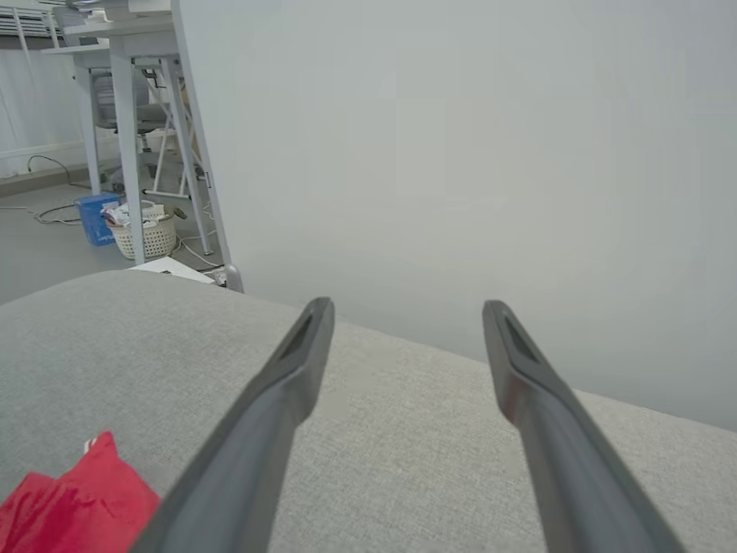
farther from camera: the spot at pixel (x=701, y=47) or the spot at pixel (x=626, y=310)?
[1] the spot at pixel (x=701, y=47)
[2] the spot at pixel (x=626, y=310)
2
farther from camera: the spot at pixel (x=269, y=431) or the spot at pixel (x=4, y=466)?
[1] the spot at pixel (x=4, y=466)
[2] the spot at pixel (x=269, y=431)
1
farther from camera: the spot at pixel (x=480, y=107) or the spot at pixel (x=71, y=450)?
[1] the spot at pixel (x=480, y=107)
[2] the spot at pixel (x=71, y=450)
1
